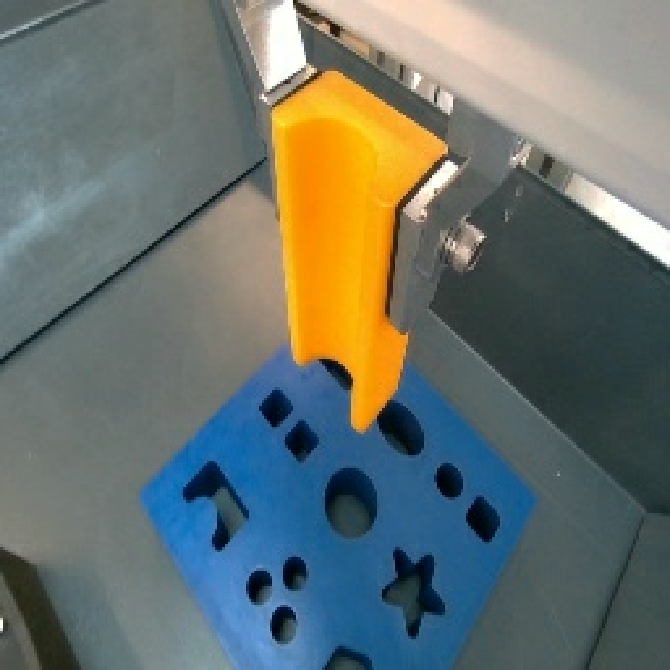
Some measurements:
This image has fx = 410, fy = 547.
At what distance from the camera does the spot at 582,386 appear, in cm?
37.0 cm
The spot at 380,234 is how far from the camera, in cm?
11.4 cm
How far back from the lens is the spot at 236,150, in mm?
554 mm
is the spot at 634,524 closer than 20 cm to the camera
No
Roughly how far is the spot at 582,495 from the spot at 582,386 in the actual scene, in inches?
3.1 in
